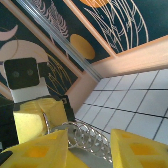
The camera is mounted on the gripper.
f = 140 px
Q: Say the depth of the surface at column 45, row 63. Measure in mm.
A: Maybe 212 mm.
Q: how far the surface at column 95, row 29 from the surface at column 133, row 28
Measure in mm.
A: approx 183 mm
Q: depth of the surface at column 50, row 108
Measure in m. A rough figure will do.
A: 0.13 m or so.
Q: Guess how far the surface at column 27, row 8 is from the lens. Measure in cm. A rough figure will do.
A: Approximately 76 cm.
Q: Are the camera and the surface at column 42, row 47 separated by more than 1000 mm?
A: nope
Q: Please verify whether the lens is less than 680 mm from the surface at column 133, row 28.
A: yep
